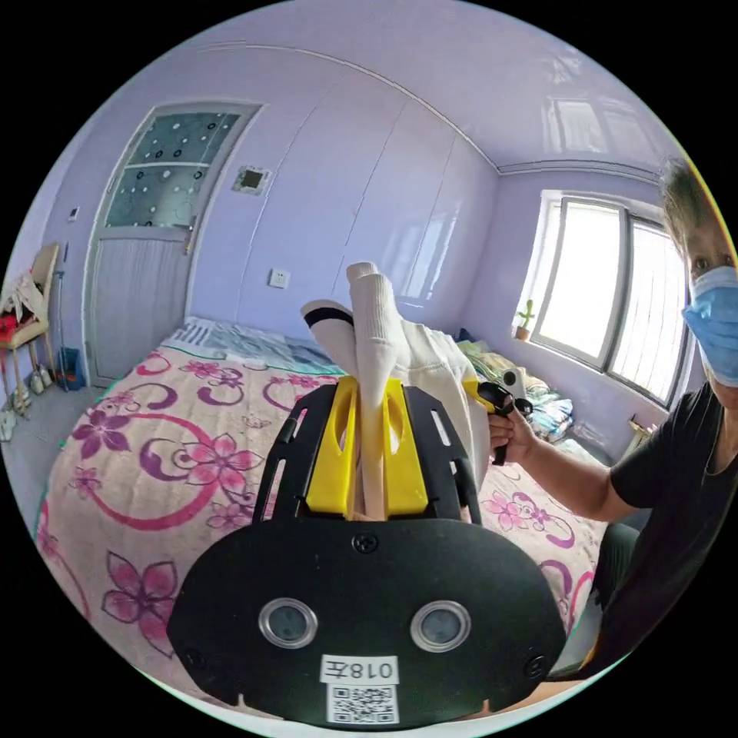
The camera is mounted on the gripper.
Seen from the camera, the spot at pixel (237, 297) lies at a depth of 124 cm.
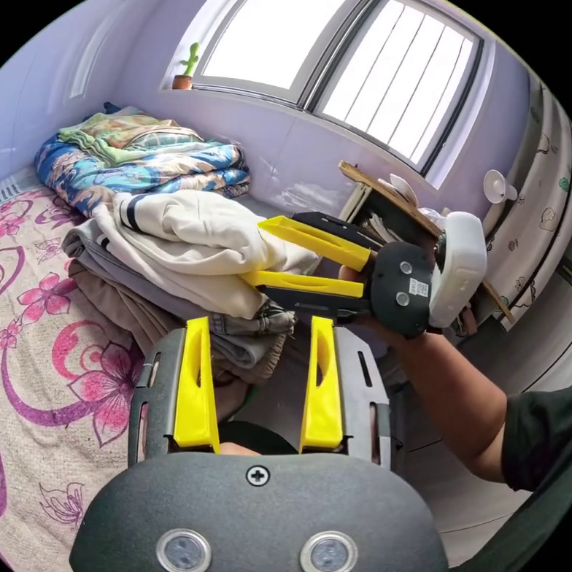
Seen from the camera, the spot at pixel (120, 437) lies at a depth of 15 cm.
